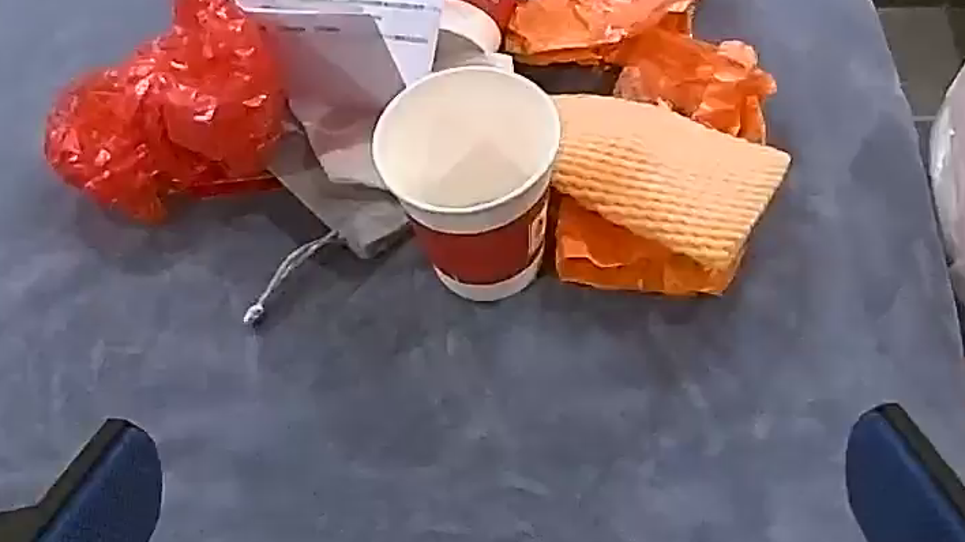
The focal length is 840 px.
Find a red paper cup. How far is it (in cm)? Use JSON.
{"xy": [466, 145], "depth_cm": 30.9}
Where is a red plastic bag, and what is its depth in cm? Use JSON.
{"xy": [194, 115], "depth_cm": 34.0}
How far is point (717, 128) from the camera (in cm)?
38.4
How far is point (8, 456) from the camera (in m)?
0.33
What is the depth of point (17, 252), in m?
0.40
